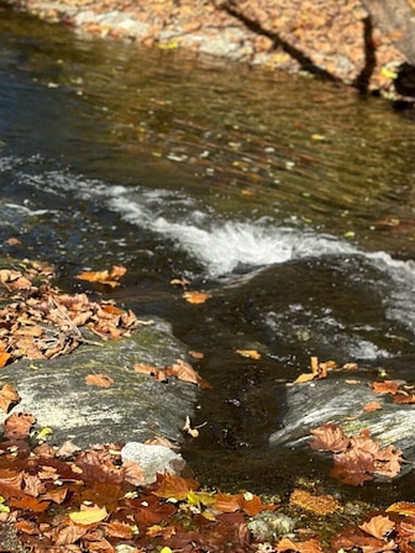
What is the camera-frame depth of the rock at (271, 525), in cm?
362.7
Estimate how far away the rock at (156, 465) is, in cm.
405.5
